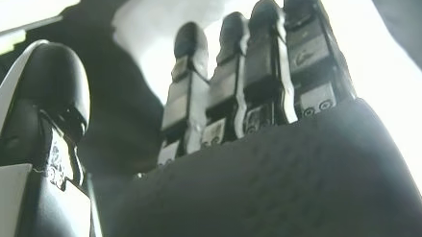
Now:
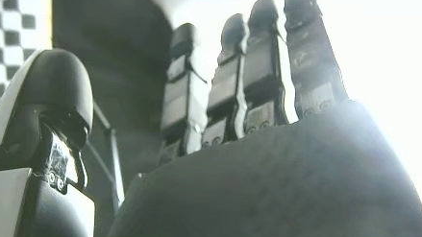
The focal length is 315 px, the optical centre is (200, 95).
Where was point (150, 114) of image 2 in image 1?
[125, 155]
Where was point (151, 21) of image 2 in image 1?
[121, 66]
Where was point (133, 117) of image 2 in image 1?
[108, 159]
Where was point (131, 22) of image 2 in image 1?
[102, 68]
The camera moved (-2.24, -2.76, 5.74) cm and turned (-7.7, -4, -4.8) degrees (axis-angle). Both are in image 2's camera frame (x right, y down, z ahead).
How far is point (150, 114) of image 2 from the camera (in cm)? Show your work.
Match in image 1: (125, 155)
Lens distortion: small
With the camera's turn undone = (125, 155) rotated by (7.7, 4, 4.8) degrees = (146, 106)
Disparity in y = 106 - 114 = -8 px, too small to triangulate
Estimated depth ≈ 106.6 cm
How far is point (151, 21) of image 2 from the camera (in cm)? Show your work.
Match in image 1: (121, 66)
Lens distortion: small
With the camera's turn undone = (121, 66) rotated by (7.7, 4, 4.8) degrees = (147, 18)
Disparity in x = 147 - 151 = -4 px, too small to triangulate
Estimated depth ≈ 106.3 cm
